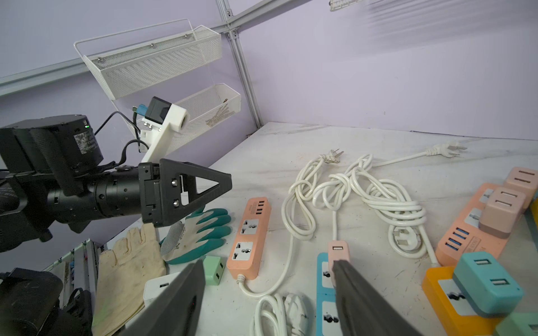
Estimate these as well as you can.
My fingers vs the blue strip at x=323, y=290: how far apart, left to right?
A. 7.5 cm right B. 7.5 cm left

A.

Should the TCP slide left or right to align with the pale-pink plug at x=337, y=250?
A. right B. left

A.

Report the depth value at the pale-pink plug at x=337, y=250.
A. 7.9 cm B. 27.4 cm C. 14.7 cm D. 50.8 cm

B.

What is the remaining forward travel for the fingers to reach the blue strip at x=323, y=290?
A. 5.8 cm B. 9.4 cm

B.

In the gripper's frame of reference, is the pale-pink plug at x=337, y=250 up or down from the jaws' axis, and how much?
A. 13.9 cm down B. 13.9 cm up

A.

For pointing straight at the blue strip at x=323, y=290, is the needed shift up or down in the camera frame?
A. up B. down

B.

